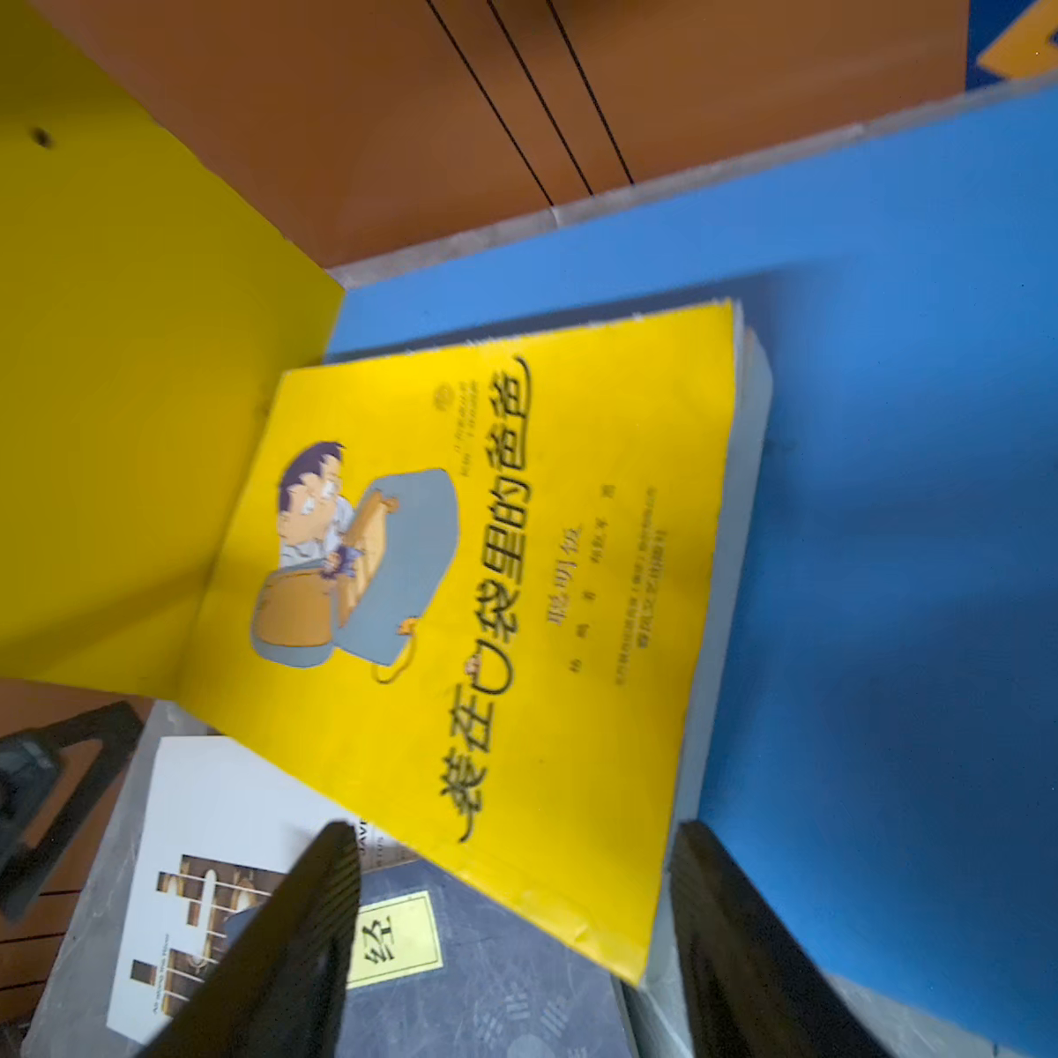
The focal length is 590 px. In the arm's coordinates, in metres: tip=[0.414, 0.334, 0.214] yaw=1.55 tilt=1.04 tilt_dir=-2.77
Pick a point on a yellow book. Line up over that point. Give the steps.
Yellow book: pixel (464, 622)
Where the gripper would land: (621, 842)
Gap right in the image ≈ -0.043 m
Gap up in the image ≈ 0.052 m
Image right, in the arm's axes = (cos(yaw), sin(yaw)) = (cos(1.55), sin(1.55)) = (0.021, 1.000)
Image up, in the arm's axes = (-sin(yaw), cos(yaw)) = (-1.000, 0.021)
Move = gap right · image right + gap up · image up = -0.043 · (0.021, 1.000) + 0.052 · (-1.000, 0.021) = (-0.053, -0.042) m
Goal = tip + move = (0.414, 0.334) + (-0.053, -0.042) = (0.361, 0.292) m
Distance to move = √((-0.053)² + (-0.042)²) = 0.068 m
Lined up before the move (within 0.02 m)? 0.068 ≥ 0.02, so no
